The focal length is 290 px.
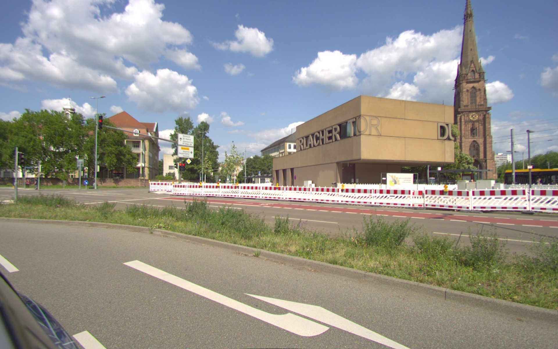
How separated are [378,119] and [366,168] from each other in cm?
515

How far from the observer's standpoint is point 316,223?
10.4 m

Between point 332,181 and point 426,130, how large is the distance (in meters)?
8.57

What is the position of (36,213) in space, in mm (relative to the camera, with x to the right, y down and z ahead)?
(-9859, 1583, 12002)

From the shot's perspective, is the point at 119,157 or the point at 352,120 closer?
the point at 352,120

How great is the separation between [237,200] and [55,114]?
78406mm

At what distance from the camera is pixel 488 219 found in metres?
10.9

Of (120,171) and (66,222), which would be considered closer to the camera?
(66,222)

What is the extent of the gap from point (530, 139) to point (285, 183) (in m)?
24.5

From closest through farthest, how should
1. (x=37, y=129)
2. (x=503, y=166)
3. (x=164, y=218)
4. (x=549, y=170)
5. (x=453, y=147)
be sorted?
(x=164, y=218)
(x=453, y=147)
(x=549, y=170)
(x=503, y=166)
(x=37, y=129)

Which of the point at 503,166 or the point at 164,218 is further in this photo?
the point at 503,166

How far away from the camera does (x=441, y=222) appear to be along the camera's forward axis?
10315 millimetres

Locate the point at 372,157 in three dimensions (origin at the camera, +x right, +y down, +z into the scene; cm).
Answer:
(731, -116, 2170)

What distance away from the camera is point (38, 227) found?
9073 mm

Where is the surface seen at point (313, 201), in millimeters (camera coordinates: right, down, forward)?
(2641, 1862, 19862)

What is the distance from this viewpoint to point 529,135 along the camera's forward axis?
1908cm

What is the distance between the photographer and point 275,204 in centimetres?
1802

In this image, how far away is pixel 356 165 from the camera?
25345mm

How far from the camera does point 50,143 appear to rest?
7069 cm

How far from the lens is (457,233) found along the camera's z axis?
839 cm

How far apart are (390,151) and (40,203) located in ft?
73.0

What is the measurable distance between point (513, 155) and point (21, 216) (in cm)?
4106

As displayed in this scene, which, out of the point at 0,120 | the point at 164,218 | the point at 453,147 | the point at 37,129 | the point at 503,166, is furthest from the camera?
the point at 0,120
